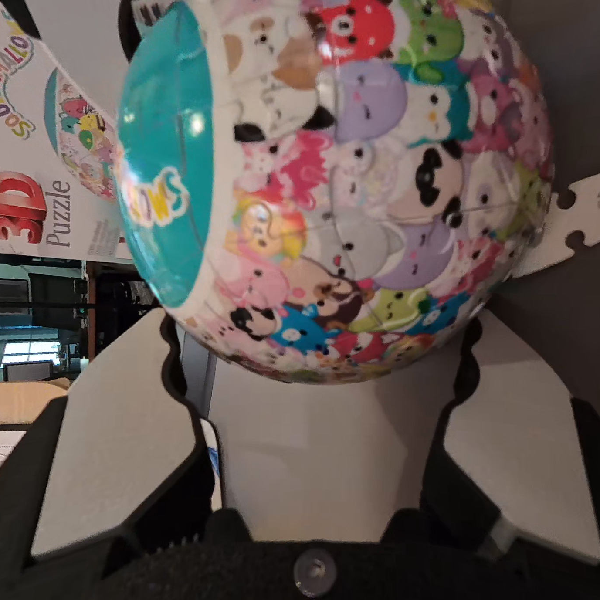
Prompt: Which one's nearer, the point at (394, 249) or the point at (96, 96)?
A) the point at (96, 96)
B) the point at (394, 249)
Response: B) the point at (394, 249)

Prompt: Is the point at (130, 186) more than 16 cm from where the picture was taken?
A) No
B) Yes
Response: A) No

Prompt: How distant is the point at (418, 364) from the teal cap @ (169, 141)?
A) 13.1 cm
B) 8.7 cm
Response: A) 13.1 cm

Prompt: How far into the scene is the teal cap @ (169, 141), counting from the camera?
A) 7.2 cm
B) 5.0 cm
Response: A) 7.2 cm

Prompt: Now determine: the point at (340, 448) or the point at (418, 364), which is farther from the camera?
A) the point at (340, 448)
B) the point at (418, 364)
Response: A) the point at (340, 448)

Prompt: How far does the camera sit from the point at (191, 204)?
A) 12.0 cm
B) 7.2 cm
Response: B) 7.2 cm

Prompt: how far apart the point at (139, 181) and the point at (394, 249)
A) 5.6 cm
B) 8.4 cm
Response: A) 5.6 cm

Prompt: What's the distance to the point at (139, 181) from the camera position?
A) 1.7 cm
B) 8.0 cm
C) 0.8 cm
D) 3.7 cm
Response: B) 8.0 cm

